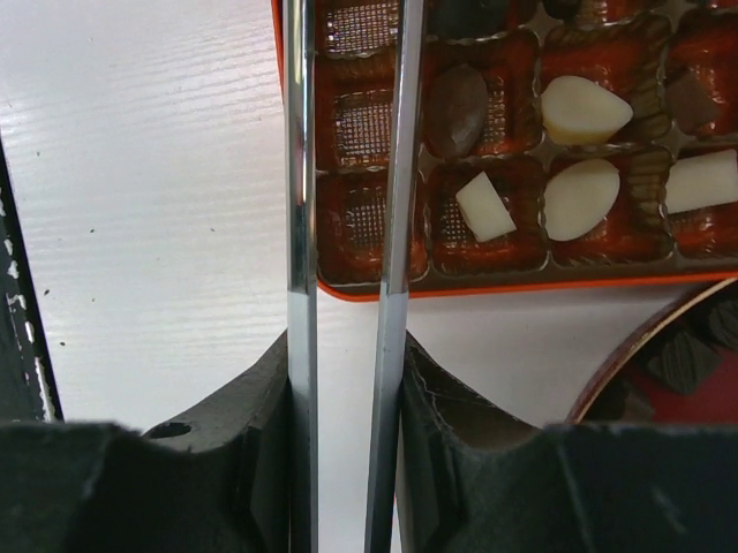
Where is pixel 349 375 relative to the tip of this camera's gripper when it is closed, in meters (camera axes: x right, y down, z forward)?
(-0.003, 0.032, 0.099)

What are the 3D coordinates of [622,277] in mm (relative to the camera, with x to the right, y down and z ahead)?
(88, 0, 175)

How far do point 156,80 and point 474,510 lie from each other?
9.58 inches

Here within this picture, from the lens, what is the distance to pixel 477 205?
0.660 feet

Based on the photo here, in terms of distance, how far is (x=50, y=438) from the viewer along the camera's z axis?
33 mm

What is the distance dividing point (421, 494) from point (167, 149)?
0.715ft

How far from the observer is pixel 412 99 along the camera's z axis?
0.09m

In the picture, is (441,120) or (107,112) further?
(107,112)

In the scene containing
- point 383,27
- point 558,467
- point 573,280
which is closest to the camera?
point 558,467

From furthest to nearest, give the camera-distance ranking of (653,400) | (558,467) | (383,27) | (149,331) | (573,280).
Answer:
1. (149,331)
2. (653,400)
3. (383,27)
4. (573,280)
5. (558,467)

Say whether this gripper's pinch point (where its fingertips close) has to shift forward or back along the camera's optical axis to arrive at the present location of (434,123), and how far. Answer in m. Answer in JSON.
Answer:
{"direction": "forward", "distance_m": 0.046}

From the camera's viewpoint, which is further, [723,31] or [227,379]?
[227,379]

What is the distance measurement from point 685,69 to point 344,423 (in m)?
0.21

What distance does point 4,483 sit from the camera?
31mm

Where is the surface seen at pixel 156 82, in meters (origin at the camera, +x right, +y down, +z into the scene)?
(-0.102, -0.093, 0.234)

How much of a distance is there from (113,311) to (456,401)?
22.1 cm

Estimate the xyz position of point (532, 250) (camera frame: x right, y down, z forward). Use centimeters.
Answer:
(6.2, -1.0, 19.1)

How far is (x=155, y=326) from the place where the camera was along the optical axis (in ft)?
0.83

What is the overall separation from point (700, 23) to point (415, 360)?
167mm

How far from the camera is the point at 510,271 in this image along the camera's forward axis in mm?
186

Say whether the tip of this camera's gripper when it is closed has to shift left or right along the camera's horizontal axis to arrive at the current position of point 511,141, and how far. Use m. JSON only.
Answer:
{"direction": "right", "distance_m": 0.062}

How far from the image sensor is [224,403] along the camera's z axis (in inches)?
3.40

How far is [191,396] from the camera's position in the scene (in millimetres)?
257

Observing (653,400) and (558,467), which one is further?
(653,400)

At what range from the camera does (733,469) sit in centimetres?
3.3

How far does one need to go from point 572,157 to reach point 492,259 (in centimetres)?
4.9

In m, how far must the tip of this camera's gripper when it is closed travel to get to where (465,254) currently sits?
0.08
